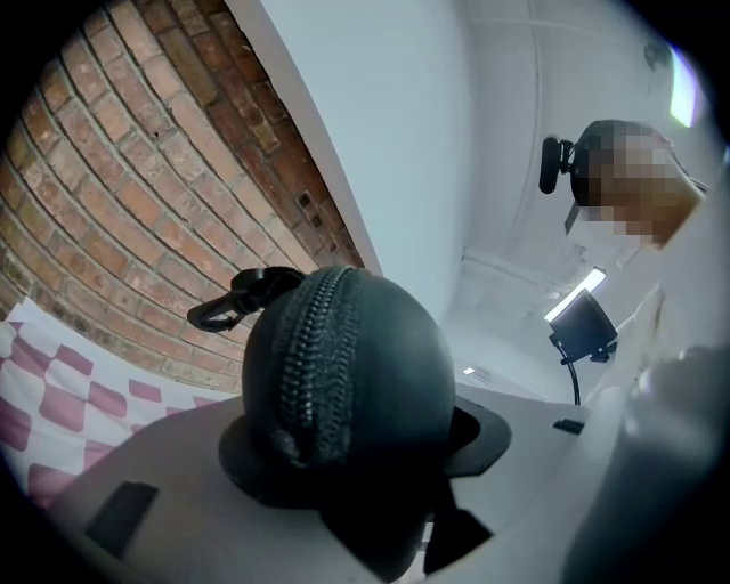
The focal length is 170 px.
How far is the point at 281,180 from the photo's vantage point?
1.198 ft

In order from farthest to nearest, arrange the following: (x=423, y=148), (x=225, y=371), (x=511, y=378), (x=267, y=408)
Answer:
(x=511, y=378), (x=423, y=148), (x=225, y=371), (x=267, y=408)

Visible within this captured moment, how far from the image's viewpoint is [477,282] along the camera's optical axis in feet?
7.336

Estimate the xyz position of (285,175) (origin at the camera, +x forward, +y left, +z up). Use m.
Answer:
(0.367, 0.199, 0.309)

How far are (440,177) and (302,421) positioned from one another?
986mm

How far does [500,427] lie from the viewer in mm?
61

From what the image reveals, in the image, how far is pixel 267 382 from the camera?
66mm

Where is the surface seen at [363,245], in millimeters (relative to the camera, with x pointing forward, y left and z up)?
(582, 2, 173)

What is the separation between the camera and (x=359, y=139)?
0.325 meters

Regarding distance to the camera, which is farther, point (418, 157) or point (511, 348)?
point (511, 348)

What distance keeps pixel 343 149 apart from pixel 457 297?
116.24 inches

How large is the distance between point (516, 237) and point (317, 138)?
2079mm

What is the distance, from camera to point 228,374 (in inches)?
17.41

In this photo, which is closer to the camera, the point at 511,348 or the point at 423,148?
the point at 423,148

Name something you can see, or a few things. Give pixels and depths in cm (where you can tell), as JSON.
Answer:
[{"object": "black clip", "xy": [234, 300]}, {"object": "case", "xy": [342, 365], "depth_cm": 6.8}]

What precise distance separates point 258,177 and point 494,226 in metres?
2.103

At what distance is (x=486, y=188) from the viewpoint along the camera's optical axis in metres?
1.316

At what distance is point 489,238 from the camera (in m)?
1.669
